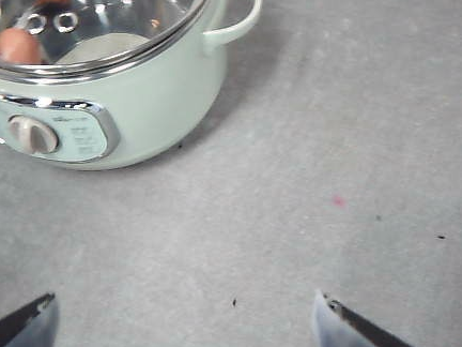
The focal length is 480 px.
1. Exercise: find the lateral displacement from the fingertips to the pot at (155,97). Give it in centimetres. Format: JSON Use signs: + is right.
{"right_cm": -3.0}
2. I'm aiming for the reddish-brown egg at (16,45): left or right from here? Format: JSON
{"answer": "left"}
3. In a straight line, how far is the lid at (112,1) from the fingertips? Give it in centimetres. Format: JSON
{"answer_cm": 43.1}
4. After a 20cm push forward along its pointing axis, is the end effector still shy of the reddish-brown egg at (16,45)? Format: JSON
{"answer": true}
